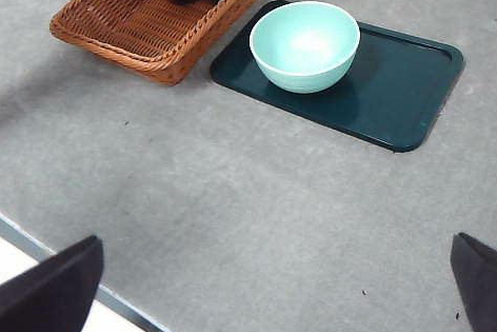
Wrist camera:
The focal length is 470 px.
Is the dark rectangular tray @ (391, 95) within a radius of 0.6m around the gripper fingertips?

yes

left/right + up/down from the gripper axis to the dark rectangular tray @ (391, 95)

right by 0.126m, down by 0.077m

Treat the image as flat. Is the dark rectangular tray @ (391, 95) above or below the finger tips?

above

